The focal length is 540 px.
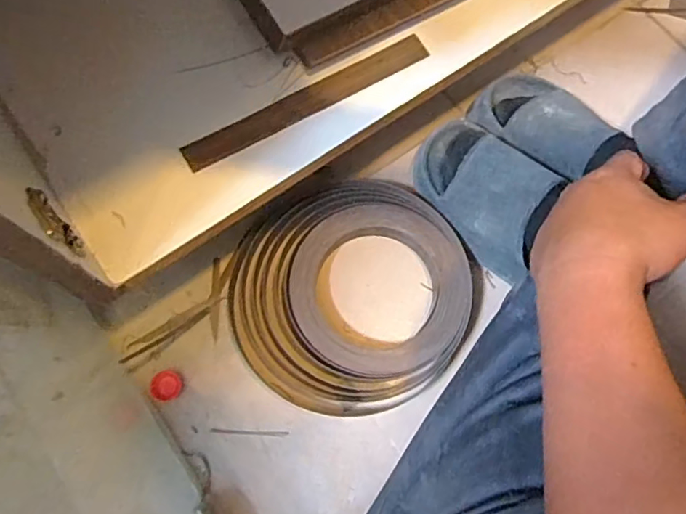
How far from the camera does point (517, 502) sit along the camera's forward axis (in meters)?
0.31

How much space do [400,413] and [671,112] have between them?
400 millimetres

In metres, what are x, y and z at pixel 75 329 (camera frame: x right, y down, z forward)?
(-0.299, 0.082, 0.606)

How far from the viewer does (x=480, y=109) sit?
62.4cm

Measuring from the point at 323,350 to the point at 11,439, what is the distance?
0.33m

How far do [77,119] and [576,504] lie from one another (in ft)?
1.60

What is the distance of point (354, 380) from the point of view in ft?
1.82

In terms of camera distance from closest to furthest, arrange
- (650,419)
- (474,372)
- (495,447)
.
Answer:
(650,419) < (495,447) < (474,372)

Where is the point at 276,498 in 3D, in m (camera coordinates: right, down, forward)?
(-0.065, 0.236, 0.530)

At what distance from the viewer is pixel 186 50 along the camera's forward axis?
514 millimetres

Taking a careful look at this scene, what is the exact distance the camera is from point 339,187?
0.59 meters

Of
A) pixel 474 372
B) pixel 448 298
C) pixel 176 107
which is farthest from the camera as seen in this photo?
pixel 448 298

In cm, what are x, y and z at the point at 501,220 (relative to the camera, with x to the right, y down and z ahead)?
(16.0, -3.7, 54.8)

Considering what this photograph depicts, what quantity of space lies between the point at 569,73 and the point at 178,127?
0.49 metres

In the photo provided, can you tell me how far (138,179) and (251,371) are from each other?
222 millimetres

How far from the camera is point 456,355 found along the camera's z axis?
55.4 centimetres

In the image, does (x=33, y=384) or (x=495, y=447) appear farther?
(x=33, y=384)

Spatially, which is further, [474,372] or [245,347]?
[245,347]

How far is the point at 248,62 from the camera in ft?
1.68

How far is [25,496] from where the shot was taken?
531 millimetres

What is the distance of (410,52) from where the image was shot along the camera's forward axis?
521mm

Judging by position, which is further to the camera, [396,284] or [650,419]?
[396,284]

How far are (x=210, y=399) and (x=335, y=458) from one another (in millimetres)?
140
